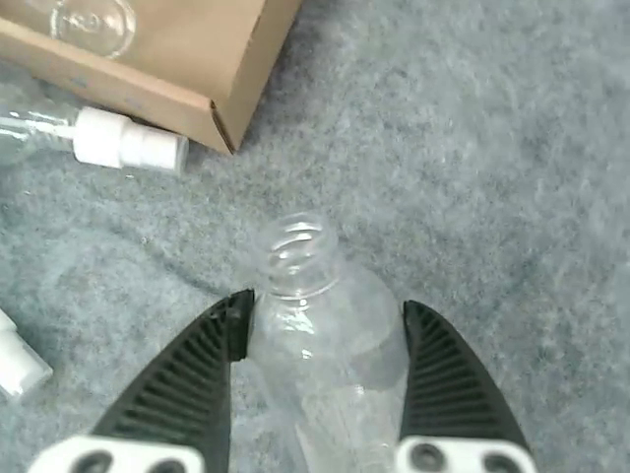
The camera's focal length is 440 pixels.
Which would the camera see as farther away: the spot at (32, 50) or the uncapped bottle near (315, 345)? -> spot at (32, 50)
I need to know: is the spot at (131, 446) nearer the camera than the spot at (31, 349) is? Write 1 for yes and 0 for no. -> 1
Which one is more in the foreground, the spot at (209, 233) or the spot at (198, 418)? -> spot at (198, 418)
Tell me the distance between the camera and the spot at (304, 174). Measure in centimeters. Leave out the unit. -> 19.7
